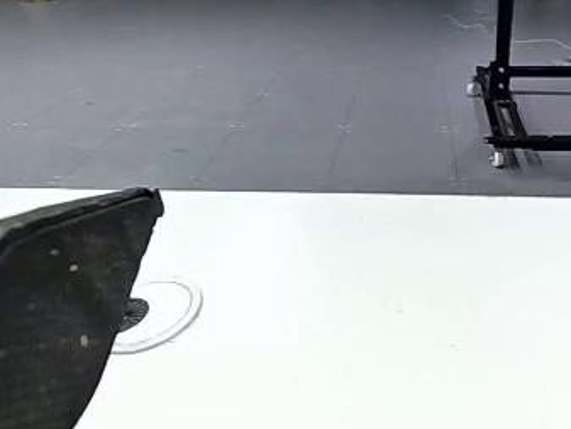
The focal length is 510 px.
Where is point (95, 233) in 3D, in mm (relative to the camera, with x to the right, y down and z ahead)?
(-28, 2, 86)

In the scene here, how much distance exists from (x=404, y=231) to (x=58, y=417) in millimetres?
295

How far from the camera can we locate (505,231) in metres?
0.336

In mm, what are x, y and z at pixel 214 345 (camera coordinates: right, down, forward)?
(-35, 68, 291)

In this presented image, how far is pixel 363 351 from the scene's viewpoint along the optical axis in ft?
0.887

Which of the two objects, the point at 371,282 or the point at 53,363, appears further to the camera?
the point at 371,282

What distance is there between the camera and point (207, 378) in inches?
10.74

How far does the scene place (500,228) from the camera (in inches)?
13.39

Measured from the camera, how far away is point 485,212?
358 millimetres

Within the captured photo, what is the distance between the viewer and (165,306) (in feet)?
1.057

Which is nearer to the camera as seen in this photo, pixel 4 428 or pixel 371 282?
pixel 4 428

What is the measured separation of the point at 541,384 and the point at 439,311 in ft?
0.219

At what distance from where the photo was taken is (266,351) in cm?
28.1

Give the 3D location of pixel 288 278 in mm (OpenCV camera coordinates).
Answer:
(3, 39, 327)

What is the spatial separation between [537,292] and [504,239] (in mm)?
53

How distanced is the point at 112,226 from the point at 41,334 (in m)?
0.020

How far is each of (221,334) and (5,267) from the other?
0.770 ft

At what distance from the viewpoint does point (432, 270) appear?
1.028 feet

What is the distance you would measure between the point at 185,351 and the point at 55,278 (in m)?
0.223

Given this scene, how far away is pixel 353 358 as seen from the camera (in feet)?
0.877
